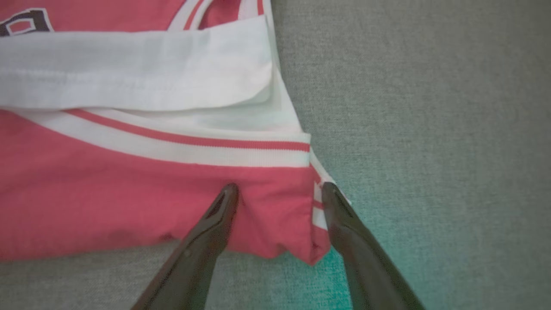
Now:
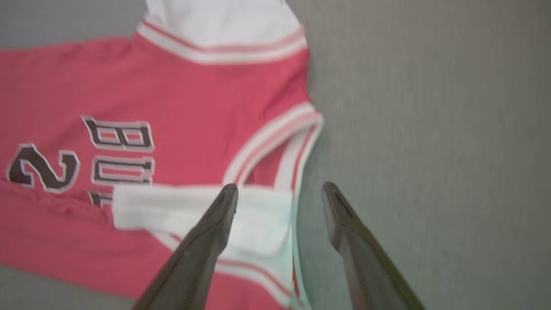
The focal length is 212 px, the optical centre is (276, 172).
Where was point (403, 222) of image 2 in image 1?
[446, 193]
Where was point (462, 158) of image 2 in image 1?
[492, 86]
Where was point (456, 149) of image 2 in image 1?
[482, 76]
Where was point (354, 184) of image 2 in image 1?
[362, 151]
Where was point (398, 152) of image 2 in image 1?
[412, 92]
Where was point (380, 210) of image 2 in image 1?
[410, 183]
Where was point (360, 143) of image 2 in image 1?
[355, 87]
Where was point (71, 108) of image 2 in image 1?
out of view
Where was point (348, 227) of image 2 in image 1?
on the gripper
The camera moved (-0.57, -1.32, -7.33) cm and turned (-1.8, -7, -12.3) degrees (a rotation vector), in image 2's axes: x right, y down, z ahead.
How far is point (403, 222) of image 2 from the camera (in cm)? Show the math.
Match in image 1: (446, 193)
Lens distortion: small
Without the rotation = (446, 193) rotated by (1.8, 7, 12.3) degrees = (483, 231)
Parallax in x = 483 - 403 = 80 px
Pixels from centre = 483 - 276 = 207 px
Depth = (focal length * move right - pixels from centre * move ahead) / parallax = (212 * (-0.57) - 207 * (-7.33)) / 80 = (-120.84 - (-1517.31)) / 80 = 1396.47 / 80 = 17.5 cm
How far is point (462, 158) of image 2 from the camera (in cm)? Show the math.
Match in image 1: (492, 86)
Lens distortion: too large to triangulate
Depth by eye: about 17.7 cm
